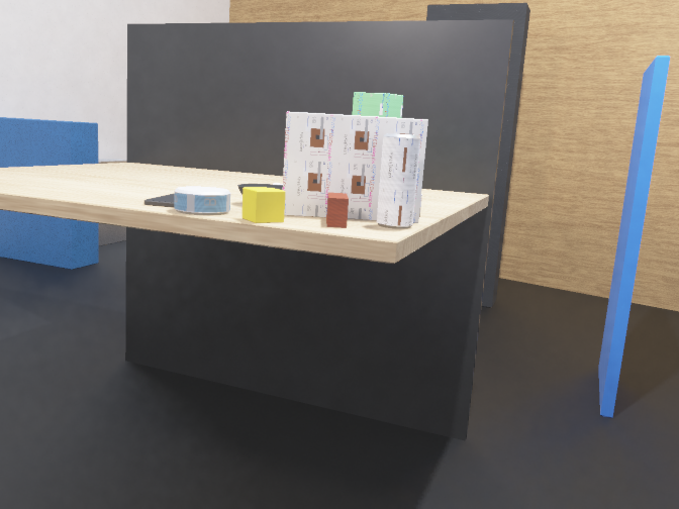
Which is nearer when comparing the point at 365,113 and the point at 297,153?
the point at 297,153

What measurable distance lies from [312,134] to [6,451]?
1.09 m

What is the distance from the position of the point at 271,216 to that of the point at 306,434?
0.93 meters

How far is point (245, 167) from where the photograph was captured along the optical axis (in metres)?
1.84

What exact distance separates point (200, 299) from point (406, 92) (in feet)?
2.82

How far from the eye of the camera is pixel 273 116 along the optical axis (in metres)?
1.78

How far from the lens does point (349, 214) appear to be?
101.5cm

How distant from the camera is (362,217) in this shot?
3.336 ft

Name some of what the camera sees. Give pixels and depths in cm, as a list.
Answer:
- block [336, 210]: 91.5 cm
- cube [263, 205]: 91.1 cm
- can [202, 200]: 94.5 cm
- box [341, 162]: 100.0 cm

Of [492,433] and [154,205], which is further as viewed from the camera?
[492,433]

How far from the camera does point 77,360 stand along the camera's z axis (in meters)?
2.07

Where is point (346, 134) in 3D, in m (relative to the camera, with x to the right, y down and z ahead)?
(0.010, -0.182, 0.992)

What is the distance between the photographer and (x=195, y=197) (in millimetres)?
944

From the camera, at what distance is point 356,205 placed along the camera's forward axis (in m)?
1.01

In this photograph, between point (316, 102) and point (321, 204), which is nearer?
point (321, 204)

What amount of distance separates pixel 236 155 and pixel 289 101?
8.62 inches

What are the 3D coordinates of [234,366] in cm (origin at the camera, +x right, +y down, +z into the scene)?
(-31.5, 33.7, 195.0)

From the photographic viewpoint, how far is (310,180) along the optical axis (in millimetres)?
1003
